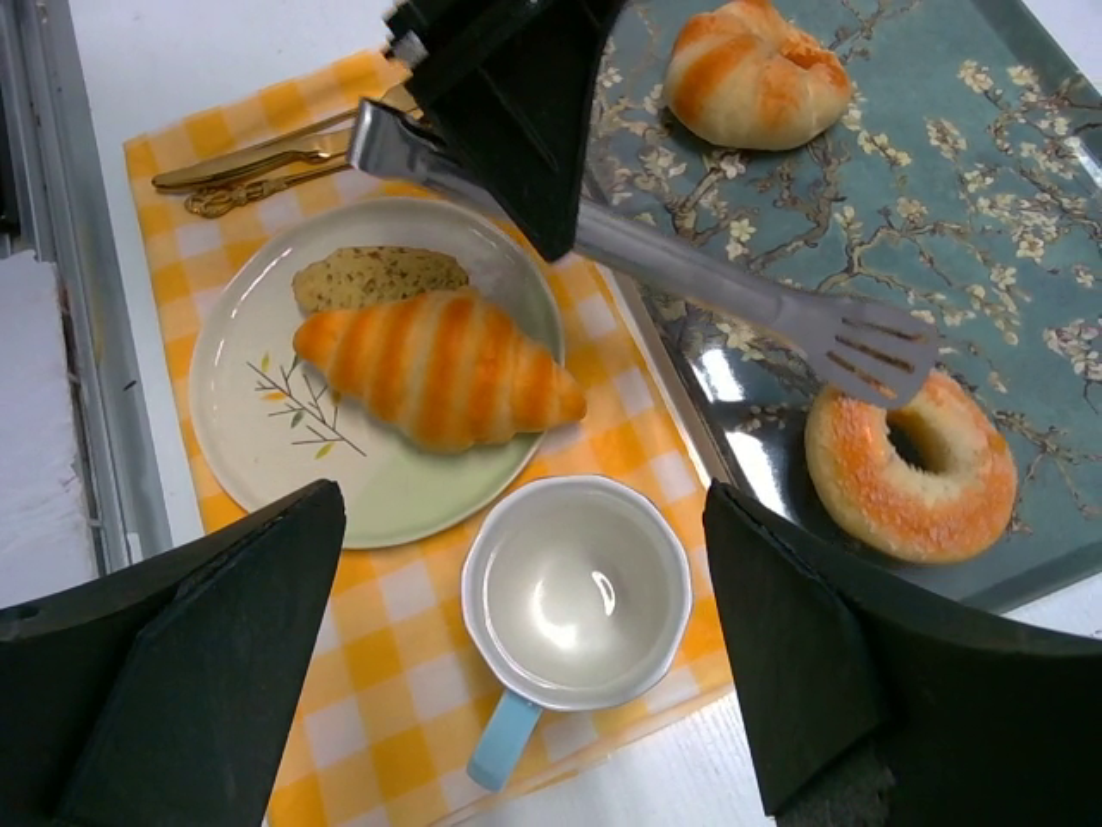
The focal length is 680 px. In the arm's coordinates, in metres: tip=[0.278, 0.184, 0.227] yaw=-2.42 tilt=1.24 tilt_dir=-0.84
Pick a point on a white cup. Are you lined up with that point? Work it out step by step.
White cup: pixel (575, 586)
Spot straight below the gripper: (546, 575)
Error right in the image ~ 0.012 m
Error up in the image ~ -0.004 m
Image right, in the arm's axes = (cos(yaw), sin(yaw)) = (cos(-2.42), sin(-2.42)) = (-0.751, -0.661)
Image up, in the arm's axes = (-sin(yaw), cos(yaw)) = (0.661, -0.751)
Move = error right * image right + error up * image up = 0.012 * (-0.751, -0.661) + (-0.004) * (0.661, -0.751) = (-0.012, -0.005) m
Goal = tip + move = (0.278, 0.184) + (-0.012, -0.005) = (0.266, 0.179) m
Length of the move = sqrt((-0.012)**2 + (-0.005)**2) = 0.013 m
Lined up (within 0.02 m)? 0.013 < 0.02, so yes
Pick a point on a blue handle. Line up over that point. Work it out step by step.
Blue handle: pixel (507, 733)
Spot straight below the gripper: (546, 575)
Error right in the image ~ -0.013 m
Error up in the image ~ -0.057 m
Image right, in the arm's axes = (cos(yaw), sin(yaw)) = (cos(-2.42), sin(-2.42)) = (-0.751, -0.661)
Image up, in the arm's axes = (-sin(yaw), cos(yaw)) = (0.661, -0.751)
Move = error right * image right + error up * image up = -0.013 * (-0.751, -0.661) + (-0.057) * (0.661, -0.751) = (-0.028, 0.051) m
Goal = tip + move = (0.278, 0.184) + (-0.028, 0.051) = (0.250, 0.235) m
Length of the move = sqrt((-0.028)**2 + 0.051**2) = 0.058 m
Already lined up (within 0.02 m)? 0.058 >= 0.02, so no
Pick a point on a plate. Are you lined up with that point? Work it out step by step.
Plate: pixel (272, 431)
Spot straight below the gripper: (546, 575)
Error right in the image ~ -0.156 m
Error up in the image ~ 0.088 m
Image right, in the arm's axes = (cos(yaw), sin(yaw)) = (cos(-2.42), sin(-2.42)) = (-0.751, -0.661)
Image up, in the arm's axes = (-sin(yaw), cos(yaw)) = (0.661, -0.751)
Move = error right * image right + error up * image up = -0.156 * (-0.751, -0.661) + 0.088 * (0.661, -0.751) = (0.175, 0.037) m
Goal = tip + move = (0.278, 0.184) + (0.175, 0.037) = (0.453, 0.221) m
Length of the move = sqrt(0.175**2 + 0.037**2) = 0.179 m
Lined up (within 0.02 m)? 0.179 >= 0.02, so no
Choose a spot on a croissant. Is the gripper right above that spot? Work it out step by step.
Croissant: pixel (438, 366)
Spot straight below the gripper: (546, 575)
Error right in the image ~ -0.052 m
Error up in the image ~ 0.099 m
Image right, in the arm's axes = (cos(yaw), sin(yaw)) = (cos(-2.42), sin(-2.42)) = (-0.751, -0.661)
Image up, in the arm's axes = (-sin(yaw), cos(yaw)) = (0.661, -0.751)
Move = error right * image right + error up * image up = -0.052 * (-0.751, -0.661) + 0.099 * (0.661, -0.751) = (0.104, -0.040) m
Goal = tip + move = (0.278, 0.184) + (0.104, -0.040) = (0.382, 0.144) m
Length of the move = sqrt(0.104**2 + (-0.040)**2) = 0.111 m
Lined up (within 0.02 m)? 0.111 >= 0.02, so no
